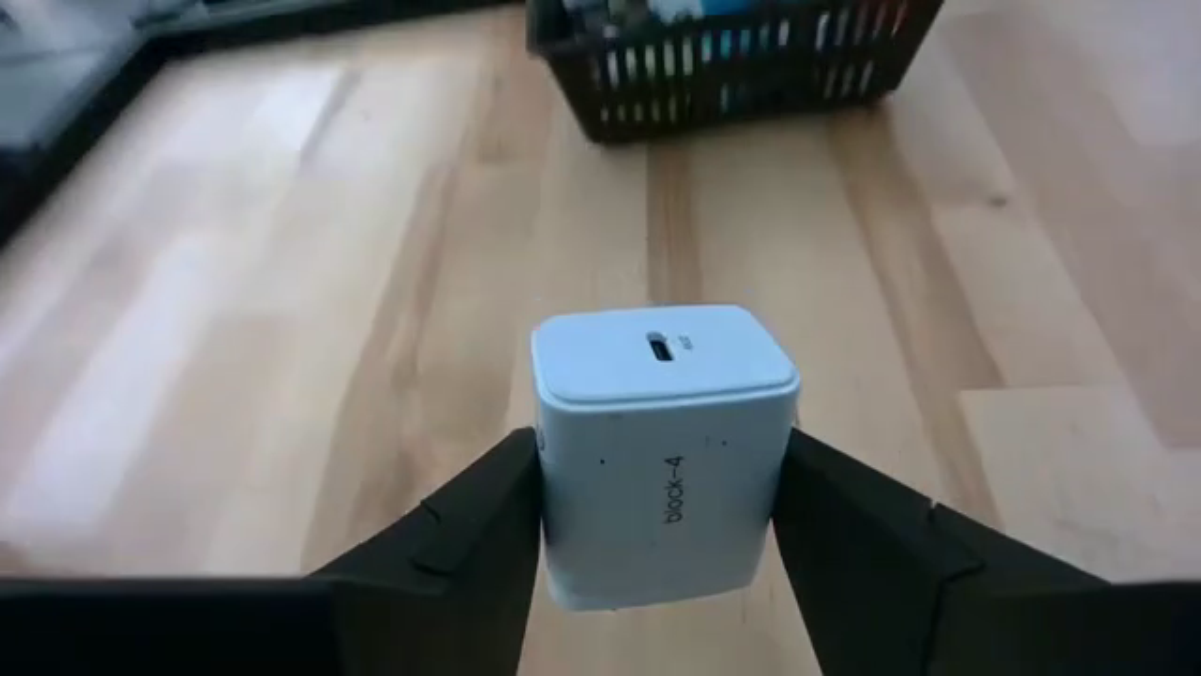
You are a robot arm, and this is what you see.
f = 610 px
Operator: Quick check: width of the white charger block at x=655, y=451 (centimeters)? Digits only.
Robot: 3.6
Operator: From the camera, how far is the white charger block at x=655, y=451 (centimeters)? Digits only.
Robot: 8.4
